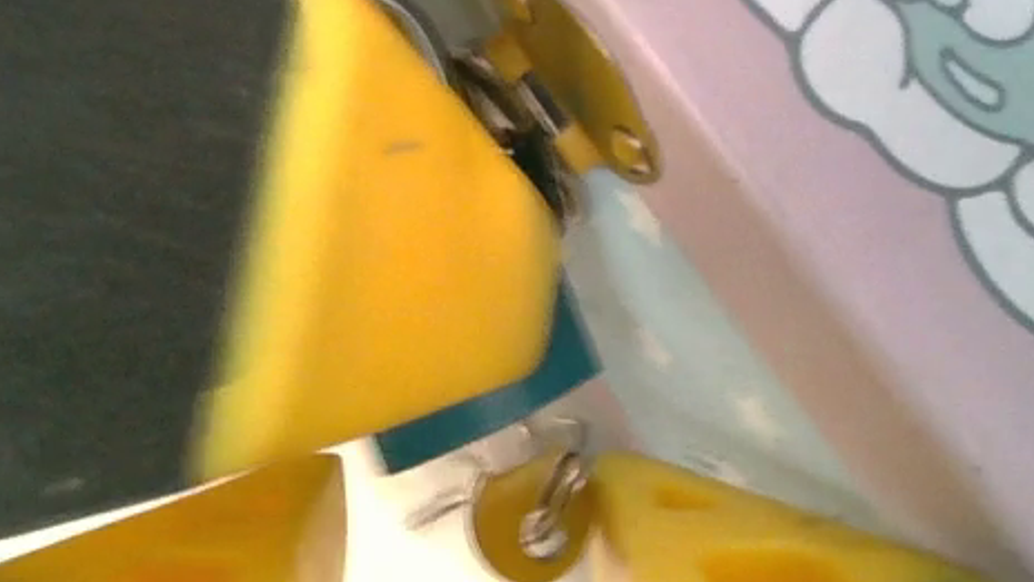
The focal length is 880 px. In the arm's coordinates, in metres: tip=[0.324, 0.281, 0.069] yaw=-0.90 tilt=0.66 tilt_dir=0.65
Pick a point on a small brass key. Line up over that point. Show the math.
Small brass key: pixel (524, 525)
Spot straight below the gripper: (469, 496)
Error right in the image ≈ 0.005 m
Error up in the image ≈ -0.002 m
Image right, in the arm's axes = (cos(yaw), sin(yaw)) = (cos(-0.90), sin(-0.90)) = (0.622, -0.783)
Image up, in the arm's axes = (-sin(yaw), cos(yaw)) = (0.783, 0.622)
Move = error right * image right + error up * image up = 0.005 * (0.622, -0.783) + (-0.002) * (0.783, 0.622) = (0.002, -0.005) m
New position = tip + move = (0.324, 0.281) + (0.002, -0.005) = (0.326, 0.276) m
Distance to move = sqrt(0.002^2 + (-0.005)^2) = 0.005 m
Lined up already (within 0.02 m)? 0.005 < 0.02, so yes
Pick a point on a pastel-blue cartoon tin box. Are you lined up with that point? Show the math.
Pastel-blue cartoon tin box: pixel (821, 68)
Spot straight below the gripper: (469, 496)
Error right in the image ≈ 0.026 m
Error up in the image ≈ 0.036 m
Image right, in the arm's axes = (cos(yaw), sin(yaw)) = (cos(-0.90), sin(-0.90)) = (0.622, -0.783)
Image up, in the arm's axes = (-sin(yaw), cos(yaw)) = (0.783, 0.622)
Move = error right * image right + error up * image up = 0.026 * (0.622, -0.783) + 0.036 * (0.783, 0.622) = (0.044, 0.002) m
New position = tip + move = (0.324, 0.281) + (0.044, 0.002) = (0.368, 0.283) m
Distance to move = sqrt(0.044^2 + 0.002^2) = 0.044 m
Lined up (within 0.02 m)? 0.044 >= 0.02, so no
